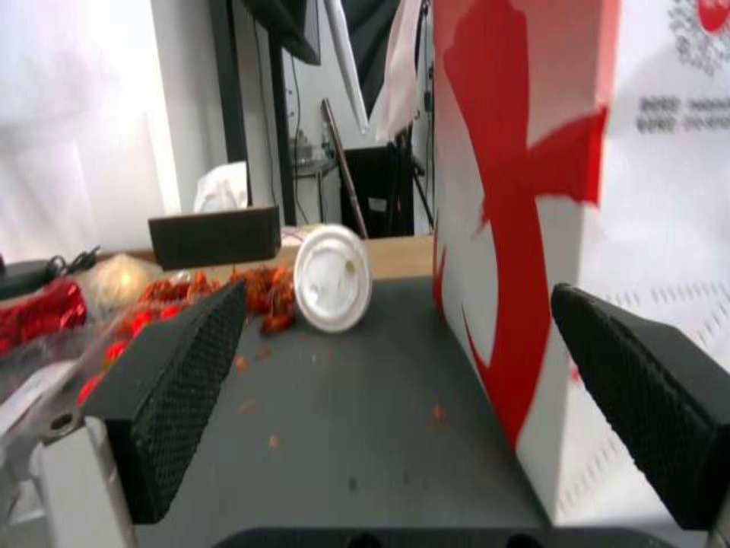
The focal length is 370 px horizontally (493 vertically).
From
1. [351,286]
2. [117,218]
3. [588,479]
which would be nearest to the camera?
[588,479]

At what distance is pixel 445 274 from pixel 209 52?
82.6 centimetres

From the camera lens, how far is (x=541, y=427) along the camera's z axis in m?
0.200

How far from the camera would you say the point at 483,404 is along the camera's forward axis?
0.295 m

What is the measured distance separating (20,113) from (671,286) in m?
1.068

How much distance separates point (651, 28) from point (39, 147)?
1027 millimetres

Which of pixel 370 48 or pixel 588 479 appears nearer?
pixel 588 479

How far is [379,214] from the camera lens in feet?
9.112

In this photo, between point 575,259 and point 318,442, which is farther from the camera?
point 318,442

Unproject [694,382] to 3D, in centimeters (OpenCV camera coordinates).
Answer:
(6.7, 1.6, 7.5)

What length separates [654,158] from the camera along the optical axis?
15.7 cm

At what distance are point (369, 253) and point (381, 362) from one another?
355mm

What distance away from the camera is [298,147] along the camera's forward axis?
1.861 m

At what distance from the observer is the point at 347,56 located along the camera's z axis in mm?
1189

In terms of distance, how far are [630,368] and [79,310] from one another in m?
0.588

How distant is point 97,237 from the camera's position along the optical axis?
79.5 centimetres

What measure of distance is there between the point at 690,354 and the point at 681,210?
11.0 cm

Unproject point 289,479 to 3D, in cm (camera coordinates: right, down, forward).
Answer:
(-5.2, 10.3, 25.1)

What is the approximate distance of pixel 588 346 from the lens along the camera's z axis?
0.103 metres

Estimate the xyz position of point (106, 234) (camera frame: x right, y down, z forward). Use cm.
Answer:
(-55.6, -6.6, 78.9)

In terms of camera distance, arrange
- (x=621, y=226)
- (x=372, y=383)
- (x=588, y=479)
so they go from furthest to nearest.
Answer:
(x=372, y=383), (x=588, y=479), (x=621, y=226)

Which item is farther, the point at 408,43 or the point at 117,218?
the point at 117,218

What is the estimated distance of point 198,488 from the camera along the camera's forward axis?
250 millimetres
